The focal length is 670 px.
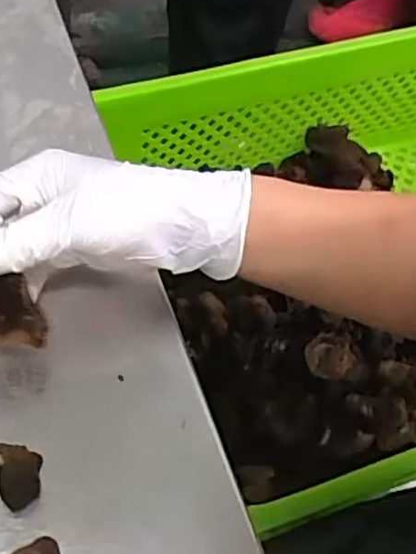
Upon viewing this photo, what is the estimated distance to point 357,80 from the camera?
2.450 feet

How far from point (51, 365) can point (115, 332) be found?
0.144 ft

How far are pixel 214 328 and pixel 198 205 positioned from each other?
24.2cm

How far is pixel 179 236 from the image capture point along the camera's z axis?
36.1cm

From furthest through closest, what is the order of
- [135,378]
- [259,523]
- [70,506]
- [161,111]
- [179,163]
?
[179,163] > [161,111] > [259,523] > [135,378] > [70,506]

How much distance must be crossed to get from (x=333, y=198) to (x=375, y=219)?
2.5cm

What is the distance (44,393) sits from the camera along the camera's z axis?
0.370 m

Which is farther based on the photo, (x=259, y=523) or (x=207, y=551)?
(x=259, y=523)

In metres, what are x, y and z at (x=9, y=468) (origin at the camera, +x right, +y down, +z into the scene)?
(-0.100, 0.096, 0.332)

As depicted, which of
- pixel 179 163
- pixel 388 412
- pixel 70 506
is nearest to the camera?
pixel 70 506

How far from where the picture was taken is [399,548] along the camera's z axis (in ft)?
1.218

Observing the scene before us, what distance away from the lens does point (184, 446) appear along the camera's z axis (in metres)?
0.371

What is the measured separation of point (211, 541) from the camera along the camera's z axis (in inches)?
13.64

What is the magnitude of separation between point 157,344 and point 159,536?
106 millimetres

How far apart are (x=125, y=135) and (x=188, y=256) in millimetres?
331

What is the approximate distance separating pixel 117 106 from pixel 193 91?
7.8 cm

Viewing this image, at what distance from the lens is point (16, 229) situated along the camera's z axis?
0.337 meters

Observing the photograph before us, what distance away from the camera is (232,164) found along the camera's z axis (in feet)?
2.502

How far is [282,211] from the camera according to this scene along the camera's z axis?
375mm

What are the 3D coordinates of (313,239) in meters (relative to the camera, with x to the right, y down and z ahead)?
(0.057, -0.021, 0.385)

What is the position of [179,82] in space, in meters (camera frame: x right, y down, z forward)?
(-0.028, -0.188, 0.641)

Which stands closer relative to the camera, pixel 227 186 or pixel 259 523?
pixel 227 186
